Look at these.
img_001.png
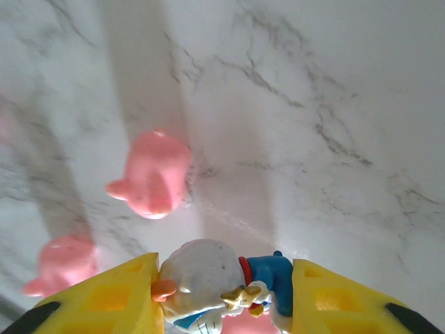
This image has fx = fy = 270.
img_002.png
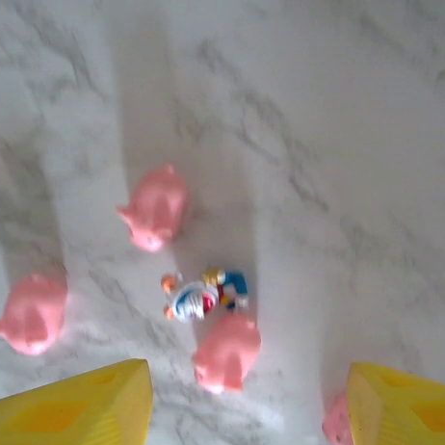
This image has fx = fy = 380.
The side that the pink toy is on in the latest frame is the left.
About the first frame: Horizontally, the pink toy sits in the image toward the left.
